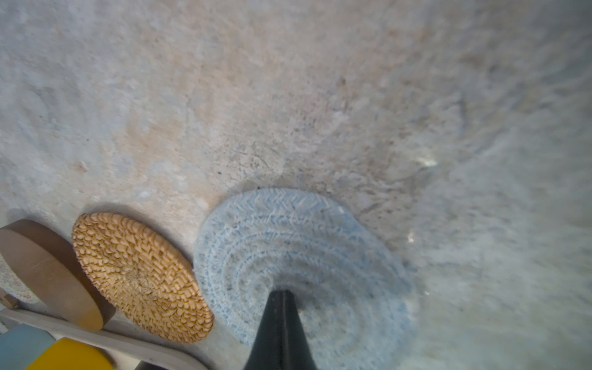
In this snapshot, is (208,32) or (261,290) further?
(261,290)

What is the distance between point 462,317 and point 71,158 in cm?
19.2

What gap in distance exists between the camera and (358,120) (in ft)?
0.200

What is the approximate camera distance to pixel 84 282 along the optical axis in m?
0.153

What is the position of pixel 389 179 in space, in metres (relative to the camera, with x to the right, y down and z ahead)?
(0.034, -0.001, 0.065)

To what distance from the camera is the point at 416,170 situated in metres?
0.061

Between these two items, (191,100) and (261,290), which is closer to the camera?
(191,100)

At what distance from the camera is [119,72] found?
7.9 centimetres

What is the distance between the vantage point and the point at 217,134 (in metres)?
0.078

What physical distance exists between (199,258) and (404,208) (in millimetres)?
94

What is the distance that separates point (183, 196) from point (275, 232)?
4.7 cm

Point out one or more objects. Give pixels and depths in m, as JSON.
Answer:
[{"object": "grey-blue crocheted coaster", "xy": [288, 230], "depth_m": 0.080}]

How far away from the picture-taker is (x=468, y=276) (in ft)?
0.229

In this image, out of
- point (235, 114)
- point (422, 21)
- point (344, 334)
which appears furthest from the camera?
point (344, 334)

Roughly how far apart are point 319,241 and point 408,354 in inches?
2.72

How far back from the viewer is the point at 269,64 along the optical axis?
6.2cm

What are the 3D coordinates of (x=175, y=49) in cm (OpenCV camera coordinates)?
(-3.5, -4.2, 6.9)

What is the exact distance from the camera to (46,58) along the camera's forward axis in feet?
0.287
